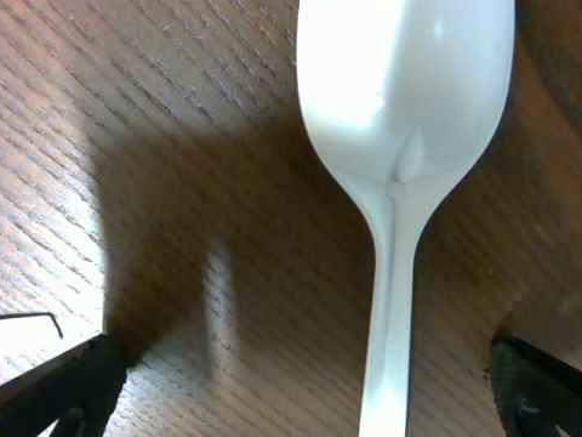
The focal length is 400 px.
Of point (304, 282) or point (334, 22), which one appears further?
point (304, 282)

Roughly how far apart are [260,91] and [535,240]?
0.07 metres

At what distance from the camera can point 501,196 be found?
0.08 metres

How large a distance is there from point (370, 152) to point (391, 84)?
1.3 cm

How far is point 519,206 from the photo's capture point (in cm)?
8.0

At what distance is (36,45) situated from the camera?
0.07m

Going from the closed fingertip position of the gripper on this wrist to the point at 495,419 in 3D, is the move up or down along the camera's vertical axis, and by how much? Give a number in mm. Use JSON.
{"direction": "down", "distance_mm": 19}

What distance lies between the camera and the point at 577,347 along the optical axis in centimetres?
9.2

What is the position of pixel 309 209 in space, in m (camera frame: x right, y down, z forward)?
(0.004, -0.002, 0.082)

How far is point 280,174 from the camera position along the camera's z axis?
7.9 centimetres

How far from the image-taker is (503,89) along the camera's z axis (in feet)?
0.23

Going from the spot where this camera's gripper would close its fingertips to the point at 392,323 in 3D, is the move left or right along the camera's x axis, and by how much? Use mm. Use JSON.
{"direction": "right", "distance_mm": 22}

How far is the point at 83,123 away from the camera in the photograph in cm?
7.7

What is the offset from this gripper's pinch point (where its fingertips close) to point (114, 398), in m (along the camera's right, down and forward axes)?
(-0.045, 0.010, 0.001)

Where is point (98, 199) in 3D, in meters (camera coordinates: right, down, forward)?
(-0.040, -0.004, 0.083)

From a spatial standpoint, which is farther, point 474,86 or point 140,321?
point 140,321

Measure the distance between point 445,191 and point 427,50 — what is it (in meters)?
0.03

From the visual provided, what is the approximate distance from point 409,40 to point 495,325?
0.219ft

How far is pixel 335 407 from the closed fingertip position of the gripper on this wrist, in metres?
0.02

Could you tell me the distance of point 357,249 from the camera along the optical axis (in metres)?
0.09

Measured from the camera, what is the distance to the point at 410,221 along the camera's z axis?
80 millimetres

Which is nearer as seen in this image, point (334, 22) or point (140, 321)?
point (334, 22)

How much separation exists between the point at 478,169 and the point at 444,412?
0.07 meters

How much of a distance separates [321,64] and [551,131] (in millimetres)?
46

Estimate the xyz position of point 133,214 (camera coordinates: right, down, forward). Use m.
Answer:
(-0.033, -0.001, 0.083)
